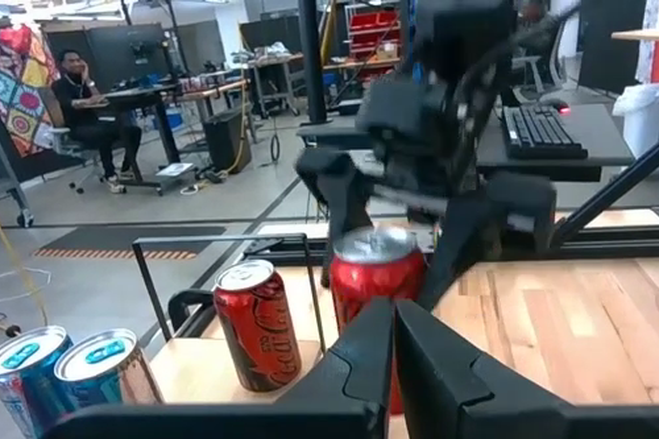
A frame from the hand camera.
The can @ (251, 298) — how wide is it in reality? Roughly is fine. Write numbers in words.
=> Six centimetres.
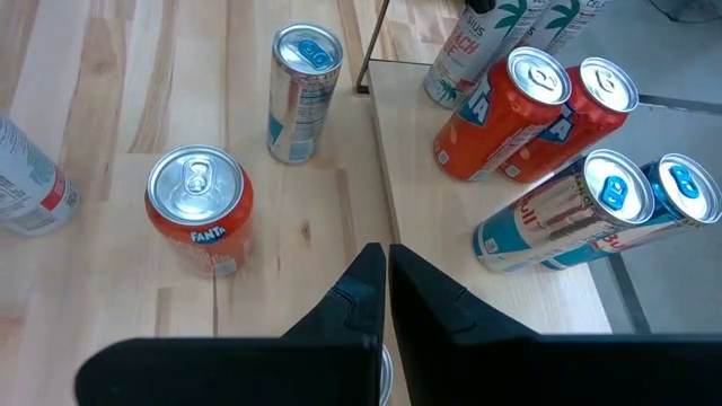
The red can @ (510, 107) — how wide is it in reality? Roughly is fine. Write numbers in words.
=> Six centimetres.
